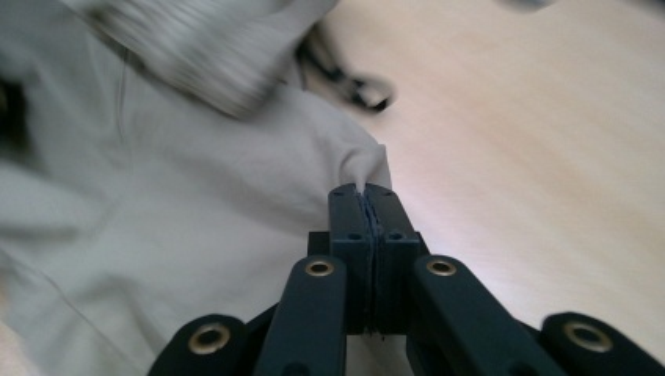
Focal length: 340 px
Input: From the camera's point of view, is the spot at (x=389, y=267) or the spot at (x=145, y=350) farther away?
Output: The spot at (x=145, y=350).
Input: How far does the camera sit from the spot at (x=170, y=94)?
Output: The depth is 20.5 cm.
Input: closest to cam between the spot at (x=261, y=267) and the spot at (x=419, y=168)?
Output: The spot at (x=261, y=267) is closest.
